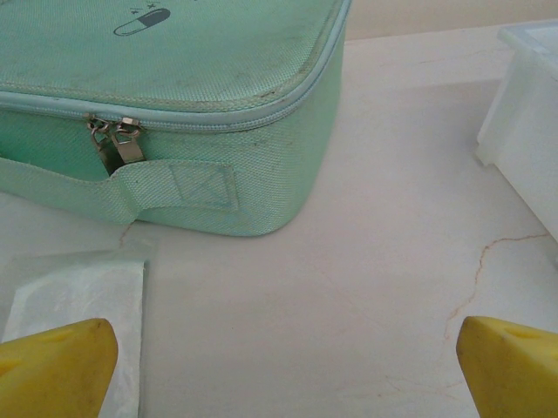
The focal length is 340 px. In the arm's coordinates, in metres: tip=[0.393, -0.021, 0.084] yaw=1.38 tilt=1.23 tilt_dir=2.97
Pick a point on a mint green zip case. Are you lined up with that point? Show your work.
Mint green zip case: pixel (174, 104)
Where the gripper would land if it went straight down: (291, 407)
Offset right in the picture ≈ -0.045 m
Offset up in the picture ≈ 0.093 m
Picture right, in the arm's axes = (cos(yaw), sin(yaw)) = (cos(1.38), sin(1.38)) = (0.190, 0.982)
Picture up, in the arm's axes = (-sin(yaw), cos(yaw)) = (-0.982, 0.190)
Move = offset right * picture right + offset up * picture up = -0.045 * (0.190, 0.982) + 0.093 * (-0.982, 0.190) = (-0.100, -0.027) m
Goal = tip + move = (0.393, -0.021) + (-0.100, -0.027) = (0.293, -0.048) m
Length of the move = sqrt((-0.100)^2 + (-0.027)^2) = 0.104 m
Lined up (within 0.02 m)? 0.104 >= 0.02, so no
